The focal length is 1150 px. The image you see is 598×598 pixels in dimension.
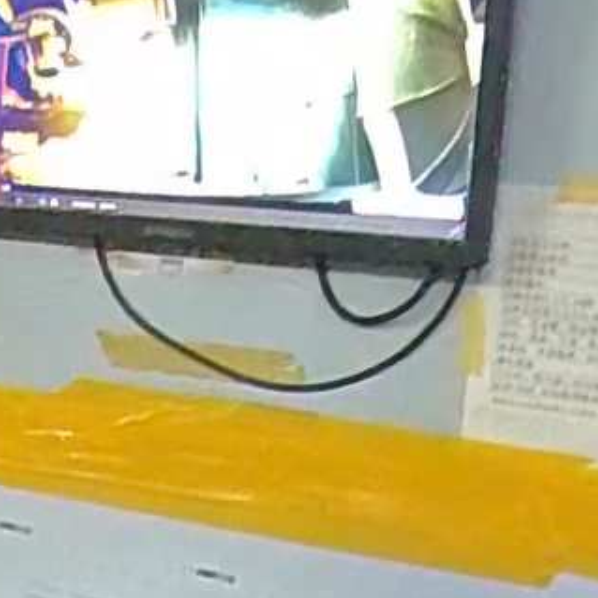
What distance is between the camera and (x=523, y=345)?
2.923 ft

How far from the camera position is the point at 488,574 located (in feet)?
2.948

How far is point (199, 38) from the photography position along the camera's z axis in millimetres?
929

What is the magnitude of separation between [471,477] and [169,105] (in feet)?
1.253

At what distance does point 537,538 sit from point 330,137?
344mm

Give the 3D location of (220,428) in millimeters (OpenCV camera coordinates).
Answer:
(-68, 112, 990)

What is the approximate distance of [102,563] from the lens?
3.362 feet

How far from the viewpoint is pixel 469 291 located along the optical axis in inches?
35.33

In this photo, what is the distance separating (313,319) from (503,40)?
25.3 centimetres

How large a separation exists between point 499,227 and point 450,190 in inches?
1.83

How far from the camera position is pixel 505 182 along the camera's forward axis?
0.877m

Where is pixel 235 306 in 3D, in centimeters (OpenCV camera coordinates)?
(-5.4, 0.7, 97.5)

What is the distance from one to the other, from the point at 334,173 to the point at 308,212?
0.129ft

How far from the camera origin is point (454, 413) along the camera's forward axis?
0.914 m

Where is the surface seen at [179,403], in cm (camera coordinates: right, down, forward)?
(-10.6, 9.2, 100.5)

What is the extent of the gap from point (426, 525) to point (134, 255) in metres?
0.341

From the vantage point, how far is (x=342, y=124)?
2.917 feet

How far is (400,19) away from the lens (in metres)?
0.864
